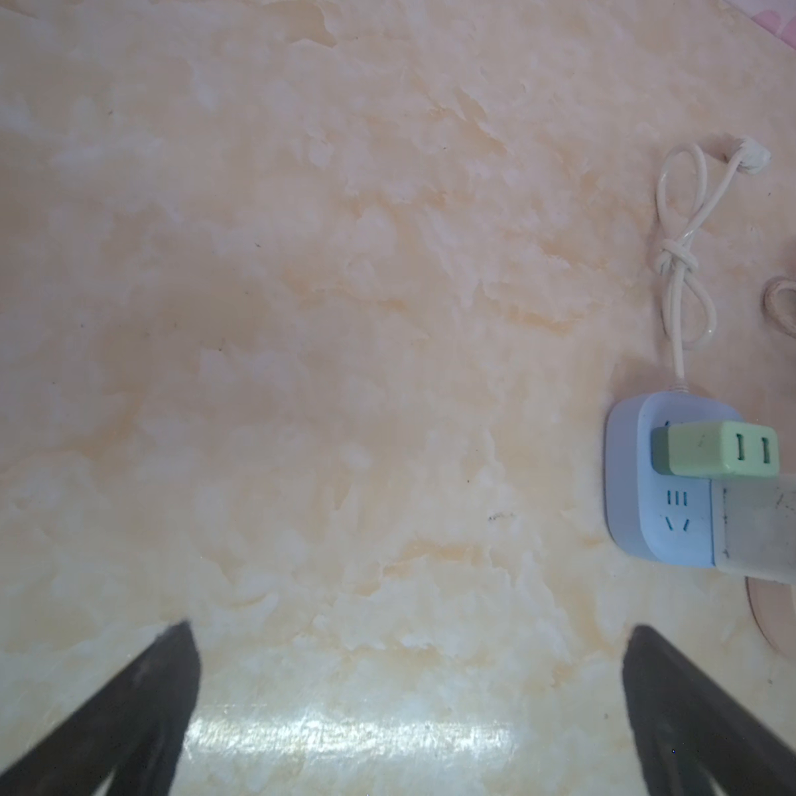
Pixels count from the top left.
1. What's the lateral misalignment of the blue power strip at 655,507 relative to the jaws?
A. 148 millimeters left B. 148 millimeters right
B
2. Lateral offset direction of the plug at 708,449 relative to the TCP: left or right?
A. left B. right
B
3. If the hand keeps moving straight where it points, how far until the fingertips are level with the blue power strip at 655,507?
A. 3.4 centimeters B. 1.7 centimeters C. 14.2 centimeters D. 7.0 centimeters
C
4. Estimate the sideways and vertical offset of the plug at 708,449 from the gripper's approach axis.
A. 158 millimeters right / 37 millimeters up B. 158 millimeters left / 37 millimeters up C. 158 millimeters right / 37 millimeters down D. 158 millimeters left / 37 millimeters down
C
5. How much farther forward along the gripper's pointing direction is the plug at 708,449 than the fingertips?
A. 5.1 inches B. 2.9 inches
A
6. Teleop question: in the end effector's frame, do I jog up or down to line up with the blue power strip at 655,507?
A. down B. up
A
